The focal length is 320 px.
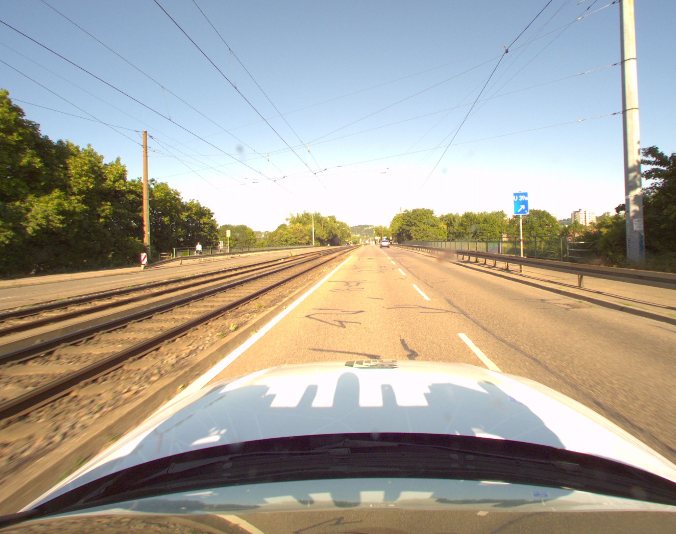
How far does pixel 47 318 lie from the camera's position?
7788 mm

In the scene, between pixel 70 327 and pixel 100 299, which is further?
pixel 100 299

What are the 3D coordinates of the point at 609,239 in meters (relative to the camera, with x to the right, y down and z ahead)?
(11.01, -1.06, 11.90)

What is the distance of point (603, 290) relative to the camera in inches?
300

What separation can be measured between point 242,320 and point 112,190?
97.5 feet

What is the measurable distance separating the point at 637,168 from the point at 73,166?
32.6 meters

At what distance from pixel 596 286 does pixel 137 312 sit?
11403 millimetres

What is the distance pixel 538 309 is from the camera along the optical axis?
21.8 feet

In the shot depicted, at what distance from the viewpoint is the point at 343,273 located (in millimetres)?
15231

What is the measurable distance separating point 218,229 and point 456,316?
4208cm

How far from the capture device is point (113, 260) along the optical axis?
2718 centimetres

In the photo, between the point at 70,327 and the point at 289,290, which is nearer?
the point at 70,327

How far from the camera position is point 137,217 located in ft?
100

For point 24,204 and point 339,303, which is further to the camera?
point 24,204

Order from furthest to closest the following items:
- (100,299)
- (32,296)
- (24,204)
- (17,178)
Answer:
1. (17,178)
2. (24,204)
3. (32,296)
4. (100,299)

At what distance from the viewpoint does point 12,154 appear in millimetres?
20808

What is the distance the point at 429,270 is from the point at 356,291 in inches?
278

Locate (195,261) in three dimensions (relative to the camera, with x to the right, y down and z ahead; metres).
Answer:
(-14.06, -0.63, 33.49)

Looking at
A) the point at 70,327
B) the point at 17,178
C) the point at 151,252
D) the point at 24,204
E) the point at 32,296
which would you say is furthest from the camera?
the point at 151,252

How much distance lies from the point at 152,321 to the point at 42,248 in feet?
69.0

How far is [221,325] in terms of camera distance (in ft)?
19.3

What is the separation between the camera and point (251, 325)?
18.8 feet

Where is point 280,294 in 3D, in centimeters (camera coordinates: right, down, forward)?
(-150, 69, 882)
